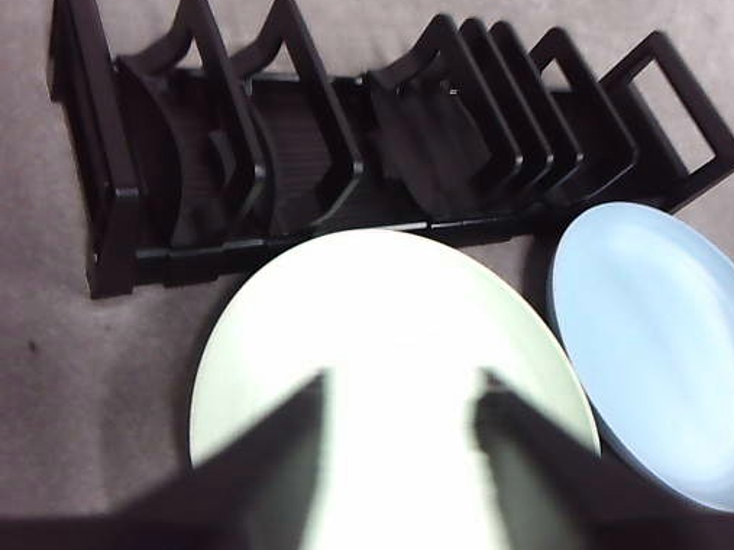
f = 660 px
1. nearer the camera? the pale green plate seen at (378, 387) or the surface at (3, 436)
the surface at (3, 436)
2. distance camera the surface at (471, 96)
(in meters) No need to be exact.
0.35 m
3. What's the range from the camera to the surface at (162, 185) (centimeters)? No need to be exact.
30 cm
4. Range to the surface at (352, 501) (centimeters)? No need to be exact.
29 cm
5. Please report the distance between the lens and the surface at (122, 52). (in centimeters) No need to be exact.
36 cm
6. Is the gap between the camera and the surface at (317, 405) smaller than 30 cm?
yes
